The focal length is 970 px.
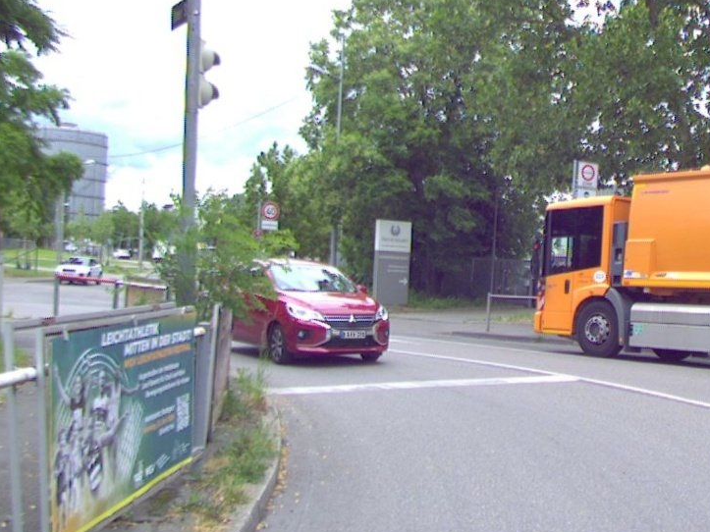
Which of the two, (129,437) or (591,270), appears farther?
(591,270)

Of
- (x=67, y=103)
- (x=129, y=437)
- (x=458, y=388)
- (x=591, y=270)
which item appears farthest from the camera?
(x=67, y=103)

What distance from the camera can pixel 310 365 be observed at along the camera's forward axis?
1343 centimetres

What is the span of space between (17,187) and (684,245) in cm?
5007

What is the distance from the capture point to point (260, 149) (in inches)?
2012

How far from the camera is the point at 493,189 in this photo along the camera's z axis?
138ft

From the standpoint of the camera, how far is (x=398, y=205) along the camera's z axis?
41456mm

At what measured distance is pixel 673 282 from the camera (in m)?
15.6

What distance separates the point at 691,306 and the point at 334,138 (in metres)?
24.0

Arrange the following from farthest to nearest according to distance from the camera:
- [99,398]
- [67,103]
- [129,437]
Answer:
[67,103], [129,437], [99,398]

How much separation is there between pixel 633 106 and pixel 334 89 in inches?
737

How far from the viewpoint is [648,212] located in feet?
53.4

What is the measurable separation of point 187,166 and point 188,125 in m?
0.32

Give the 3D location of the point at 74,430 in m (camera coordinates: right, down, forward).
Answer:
(-1.17, 0.67, 4.27)

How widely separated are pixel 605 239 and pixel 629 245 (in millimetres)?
654

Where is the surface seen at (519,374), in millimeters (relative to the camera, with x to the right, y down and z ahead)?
(2173, 1369, 12594)

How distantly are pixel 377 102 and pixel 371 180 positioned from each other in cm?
287

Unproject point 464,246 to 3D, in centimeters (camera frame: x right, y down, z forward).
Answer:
(439, -73, 3834)

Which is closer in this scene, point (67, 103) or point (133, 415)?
point (133, 415)

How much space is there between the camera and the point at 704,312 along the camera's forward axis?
15.0 m

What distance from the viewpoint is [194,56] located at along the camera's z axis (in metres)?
8.10

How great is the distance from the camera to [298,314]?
1366cm

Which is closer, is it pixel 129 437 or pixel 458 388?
pixel 129 437
